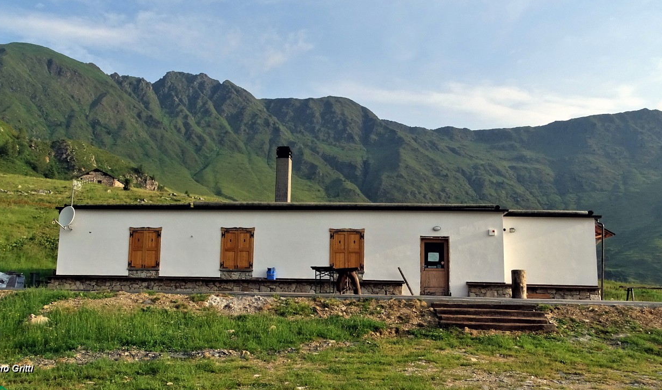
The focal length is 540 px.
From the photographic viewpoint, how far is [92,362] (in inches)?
368

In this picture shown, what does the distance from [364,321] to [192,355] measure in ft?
13.0

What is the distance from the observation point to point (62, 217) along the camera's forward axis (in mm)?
18500

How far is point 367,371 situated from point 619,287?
1032 inches

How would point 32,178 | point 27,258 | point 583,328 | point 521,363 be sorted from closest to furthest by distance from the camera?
point 521,363
point 583,328
point 27,258
point 32,178

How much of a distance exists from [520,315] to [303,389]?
7.02 m

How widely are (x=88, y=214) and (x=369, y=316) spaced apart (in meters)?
11.4

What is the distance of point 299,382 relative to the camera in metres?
8.27

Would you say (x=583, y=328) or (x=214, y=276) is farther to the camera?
(x=214, y=276)

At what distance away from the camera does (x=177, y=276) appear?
60.0ft

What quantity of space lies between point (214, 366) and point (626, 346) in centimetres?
859

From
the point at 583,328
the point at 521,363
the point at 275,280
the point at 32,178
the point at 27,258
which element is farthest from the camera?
the point at 32,178

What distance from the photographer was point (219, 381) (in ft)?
27.0

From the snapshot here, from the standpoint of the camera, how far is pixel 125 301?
43.4 feet

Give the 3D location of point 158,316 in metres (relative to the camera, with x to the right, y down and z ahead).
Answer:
(-3.83, 2.69, 11.99)

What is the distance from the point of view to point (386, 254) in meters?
18.1

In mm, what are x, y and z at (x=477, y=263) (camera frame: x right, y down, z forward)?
(4813, 2265, 17968)

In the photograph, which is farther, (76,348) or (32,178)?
(32,178)

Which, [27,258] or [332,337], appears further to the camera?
[27,258]

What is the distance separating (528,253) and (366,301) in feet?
26.2

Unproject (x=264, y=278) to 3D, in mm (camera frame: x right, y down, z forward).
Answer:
(-2198, 2769, 17882)

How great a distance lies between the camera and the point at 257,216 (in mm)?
18518

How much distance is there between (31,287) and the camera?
1783cm
